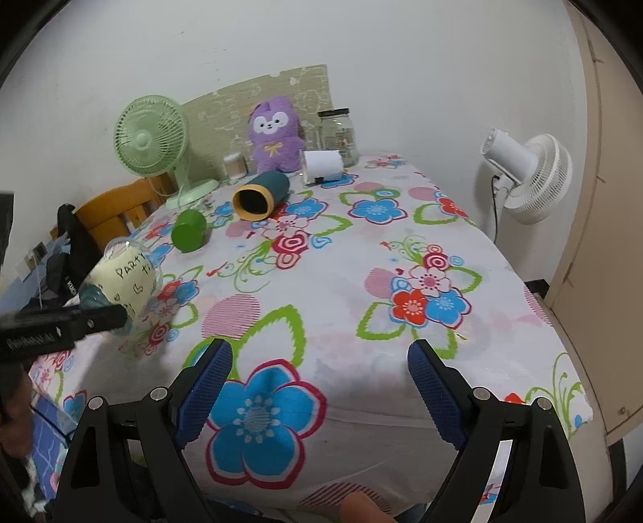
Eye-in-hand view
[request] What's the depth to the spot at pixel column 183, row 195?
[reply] 572 mm
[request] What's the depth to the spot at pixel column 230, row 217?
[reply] 407 mm
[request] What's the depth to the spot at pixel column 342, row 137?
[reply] 493 mm
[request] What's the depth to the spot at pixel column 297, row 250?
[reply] 280 mm
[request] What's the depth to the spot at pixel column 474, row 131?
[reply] 556 mm
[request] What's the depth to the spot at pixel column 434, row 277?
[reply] 208 mm
